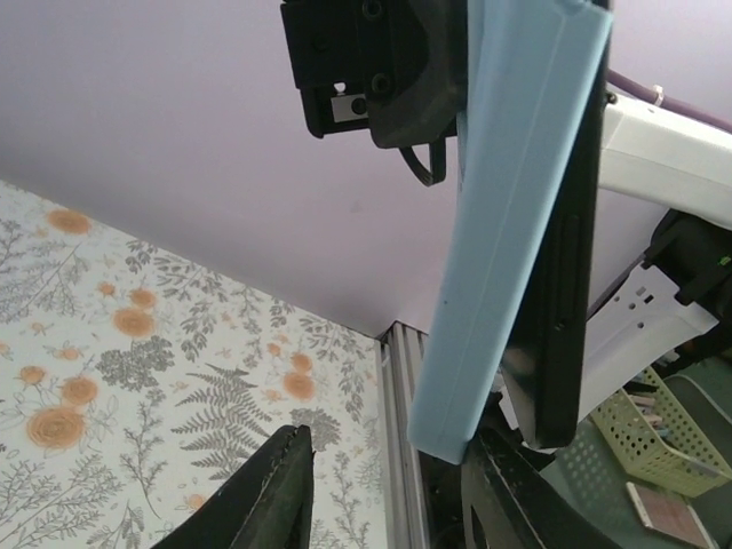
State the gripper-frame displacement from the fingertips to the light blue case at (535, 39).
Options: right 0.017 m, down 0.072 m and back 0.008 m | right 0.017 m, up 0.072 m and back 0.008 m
right 0.017 m, up 0.072 m and back 0.008 m
